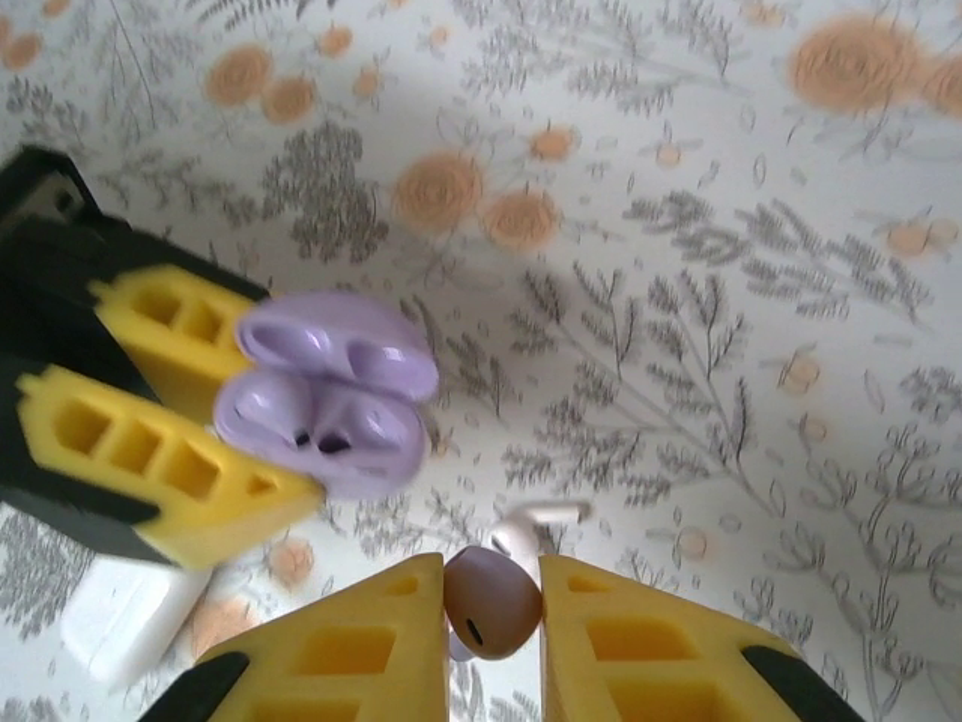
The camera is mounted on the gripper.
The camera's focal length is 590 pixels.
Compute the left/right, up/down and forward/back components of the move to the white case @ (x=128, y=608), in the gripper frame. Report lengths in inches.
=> 5.1 in left, 3.8 in down and 3.3 in forward
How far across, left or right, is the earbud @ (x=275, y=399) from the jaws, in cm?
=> 4.6 cm left
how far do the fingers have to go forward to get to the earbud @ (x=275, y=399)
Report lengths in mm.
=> 42 mm
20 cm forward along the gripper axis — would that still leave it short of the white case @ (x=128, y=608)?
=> no
